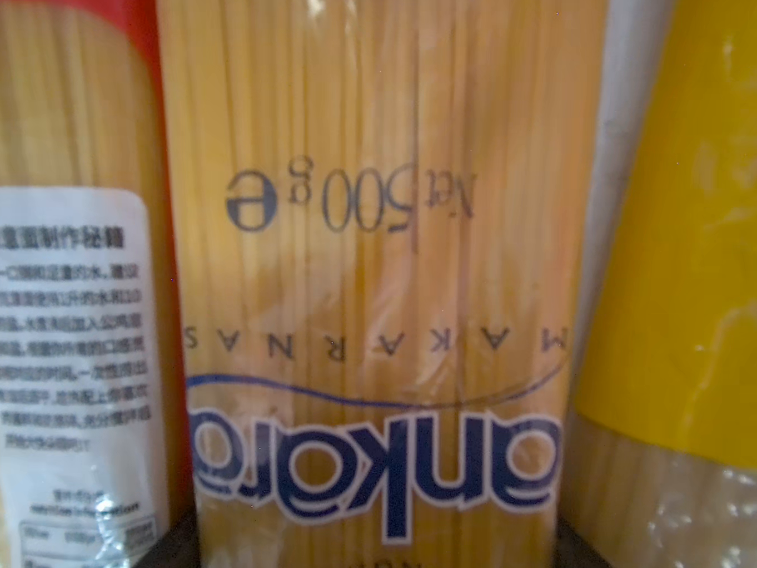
> Move the end effector until it points at the yellow-ended spaghetti bag located at (337, 80) — how far in each direction, sideways and vertical? (in millimetres) A rough figure will do.
3 millimeters to the left and 91 millimeters up should do it.
